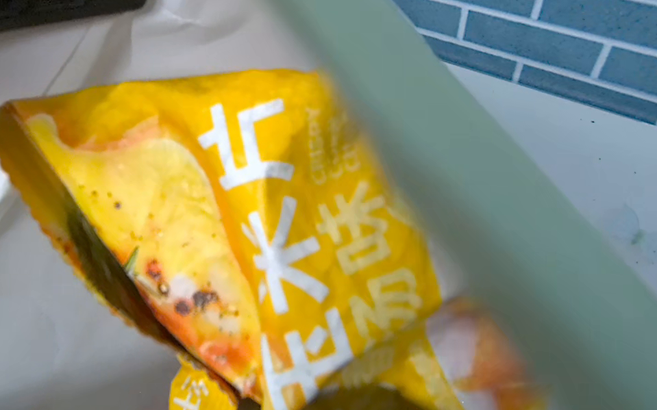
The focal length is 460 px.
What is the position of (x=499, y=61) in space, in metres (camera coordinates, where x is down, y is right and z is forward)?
(-0.141, 0.172, 0.498)

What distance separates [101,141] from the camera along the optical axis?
82 mm

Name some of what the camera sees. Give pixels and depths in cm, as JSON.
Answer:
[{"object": "yellow snack packet", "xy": [233, 224], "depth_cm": 8.1}]

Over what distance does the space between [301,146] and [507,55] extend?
468 mm

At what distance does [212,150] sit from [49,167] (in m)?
0.04

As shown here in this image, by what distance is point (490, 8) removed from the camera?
1.518 ft

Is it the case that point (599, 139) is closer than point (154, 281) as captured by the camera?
No

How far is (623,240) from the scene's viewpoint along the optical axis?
37.9 centimetres

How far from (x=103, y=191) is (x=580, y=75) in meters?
0.49

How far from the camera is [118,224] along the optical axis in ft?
0.28

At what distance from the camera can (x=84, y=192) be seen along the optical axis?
0.276 ft

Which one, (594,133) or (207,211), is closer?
(207,211)

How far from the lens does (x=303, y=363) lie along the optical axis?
80 millimetres

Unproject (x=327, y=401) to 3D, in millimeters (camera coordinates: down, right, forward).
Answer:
(32, -1, 86)

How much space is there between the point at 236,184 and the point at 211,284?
0.02 metres

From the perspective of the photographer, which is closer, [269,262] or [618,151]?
[269,262]

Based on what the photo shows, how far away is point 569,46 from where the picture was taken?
0.45 metres

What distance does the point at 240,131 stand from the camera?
0.261 feet
